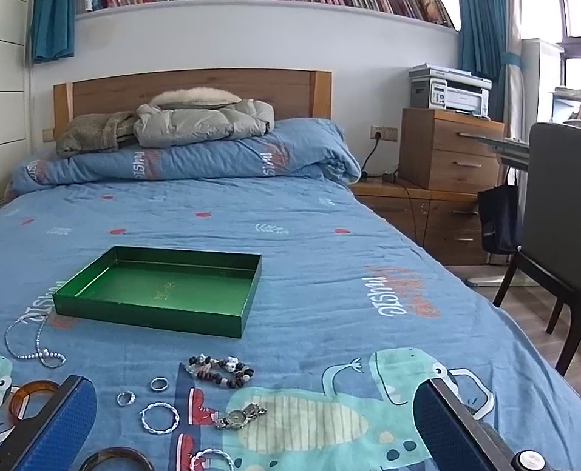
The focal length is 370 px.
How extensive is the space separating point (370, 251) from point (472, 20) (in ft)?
6.63

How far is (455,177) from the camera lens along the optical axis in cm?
187.2

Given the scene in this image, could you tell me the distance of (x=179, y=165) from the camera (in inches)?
58.71

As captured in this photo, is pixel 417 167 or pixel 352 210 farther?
pixel 417 167

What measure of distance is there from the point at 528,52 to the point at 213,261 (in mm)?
2208

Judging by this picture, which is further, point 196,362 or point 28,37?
point 28,37

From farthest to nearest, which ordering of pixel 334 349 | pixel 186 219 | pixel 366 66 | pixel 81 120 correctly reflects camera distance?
pixel 366 66
pixel 81 120
pixel 186 219
pixel 334 349

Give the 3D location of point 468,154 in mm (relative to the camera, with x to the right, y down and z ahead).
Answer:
(968, -449, 1835)

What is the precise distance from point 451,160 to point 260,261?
1.57 meters

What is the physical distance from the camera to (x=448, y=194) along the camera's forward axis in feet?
6.15

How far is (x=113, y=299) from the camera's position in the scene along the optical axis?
1.794 feet

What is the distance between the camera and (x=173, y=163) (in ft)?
4.88

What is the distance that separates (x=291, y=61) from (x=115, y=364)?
6.315 feet

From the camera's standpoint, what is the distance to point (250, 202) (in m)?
1.19

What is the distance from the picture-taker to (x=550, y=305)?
1.62 meters

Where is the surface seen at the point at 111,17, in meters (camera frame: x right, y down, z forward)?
(-0.980, -1.285, 1.706)

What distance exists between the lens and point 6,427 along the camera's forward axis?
281mm

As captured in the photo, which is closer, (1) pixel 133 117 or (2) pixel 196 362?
(2) pixel 196 362

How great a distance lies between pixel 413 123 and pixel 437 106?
0.650 feet

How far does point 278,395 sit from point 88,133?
1.49 meters

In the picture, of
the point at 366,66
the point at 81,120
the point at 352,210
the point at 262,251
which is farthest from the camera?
the point at 366,66

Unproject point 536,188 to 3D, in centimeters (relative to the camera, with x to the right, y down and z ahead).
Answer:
(76.8, -16.1, 97.7)

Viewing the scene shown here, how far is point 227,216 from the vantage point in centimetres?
103.3
